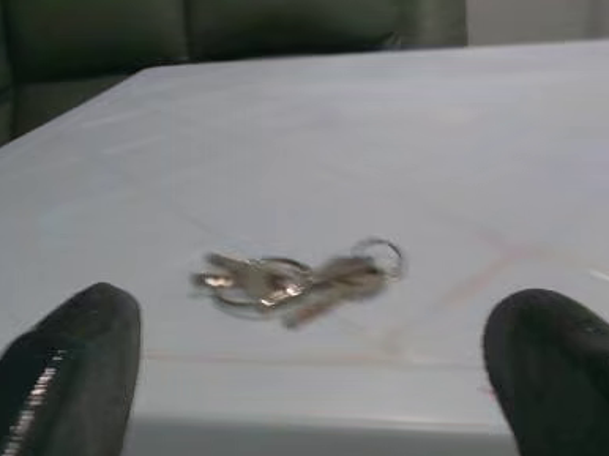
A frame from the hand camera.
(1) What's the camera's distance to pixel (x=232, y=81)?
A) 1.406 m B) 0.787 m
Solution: B
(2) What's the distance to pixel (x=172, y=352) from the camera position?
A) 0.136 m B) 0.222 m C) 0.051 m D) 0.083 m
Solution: B
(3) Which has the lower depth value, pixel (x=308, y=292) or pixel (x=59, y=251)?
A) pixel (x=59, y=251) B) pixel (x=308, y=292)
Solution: B
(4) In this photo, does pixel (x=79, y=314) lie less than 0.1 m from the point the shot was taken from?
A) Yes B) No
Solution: A
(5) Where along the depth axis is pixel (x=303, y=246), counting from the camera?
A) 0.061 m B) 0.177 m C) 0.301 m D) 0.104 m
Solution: C
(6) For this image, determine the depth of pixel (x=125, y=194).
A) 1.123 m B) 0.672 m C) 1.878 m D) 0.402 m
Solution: D
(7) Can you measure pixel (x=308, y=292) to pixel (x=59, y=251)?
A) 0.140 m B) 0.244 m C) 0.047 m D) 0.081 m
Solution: A
